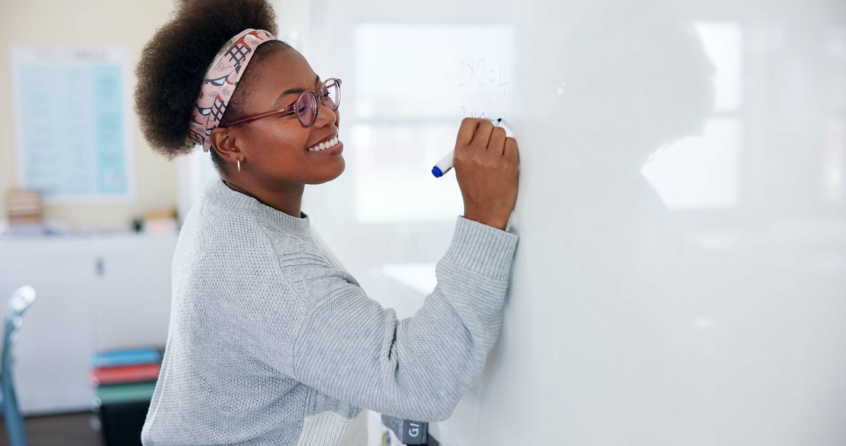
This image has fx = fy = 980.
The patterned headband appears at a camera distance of 1.54m.
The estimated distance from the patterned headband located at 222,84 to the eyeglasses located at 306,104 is 0.14m.
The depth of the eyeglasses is 1.53m.
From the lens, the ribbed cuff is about 1.36m away.
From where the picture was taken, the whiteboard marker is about 1.42m away.
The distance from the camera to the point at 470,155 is 1.37m.
